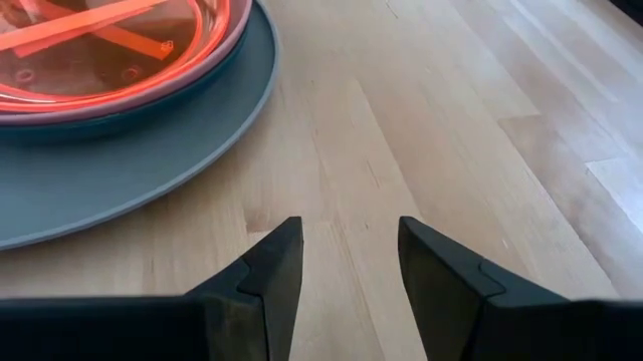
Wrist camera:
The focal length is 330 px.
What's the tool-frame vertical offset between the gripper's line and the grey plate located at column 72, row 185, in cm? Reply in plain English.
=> Aligning the fingers with the grey plate, as seen in the wrist camera, takes a vertical move of 0.3 centimeters up.
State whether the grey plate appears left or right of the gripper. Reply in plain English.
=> From the hand's current position, the grey plate is to the left.
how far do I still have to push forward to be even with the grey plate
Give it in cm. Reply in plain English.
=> The approach depth from the fingertips to the grey plate is about 3.9 centimeters.
